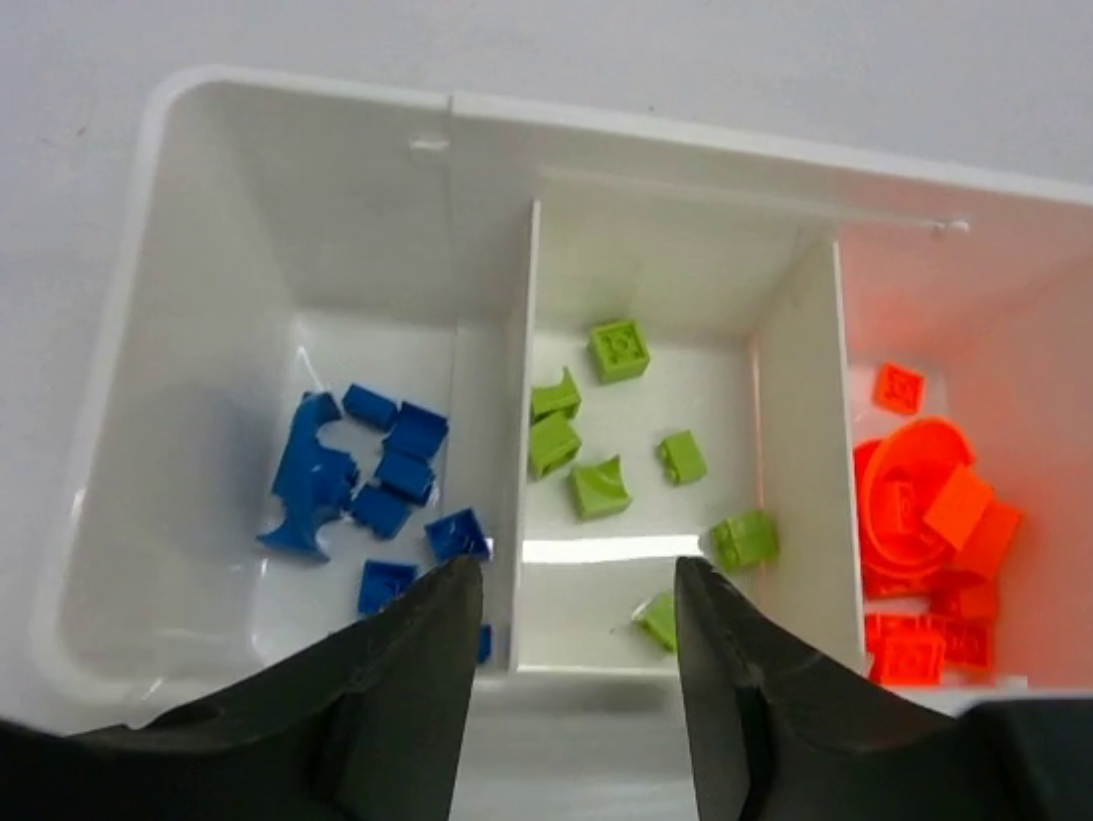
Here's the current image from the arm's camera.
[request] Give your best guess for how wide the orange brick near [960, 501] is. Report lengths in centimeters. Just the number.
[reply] 1.6
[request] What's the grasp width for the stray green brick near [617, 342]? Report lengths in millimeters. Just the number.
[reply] 18
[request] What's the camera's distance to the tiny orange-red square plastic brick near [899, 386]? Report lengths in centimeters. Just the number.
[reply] 28.9
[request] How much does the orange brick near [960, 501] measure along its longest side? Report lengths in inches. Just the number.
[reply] 0.9
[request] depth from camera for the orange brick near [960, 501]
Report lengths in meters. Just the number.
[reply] 0.239
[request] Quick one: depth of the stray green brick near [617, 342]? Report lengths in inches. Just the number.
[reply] 10.4
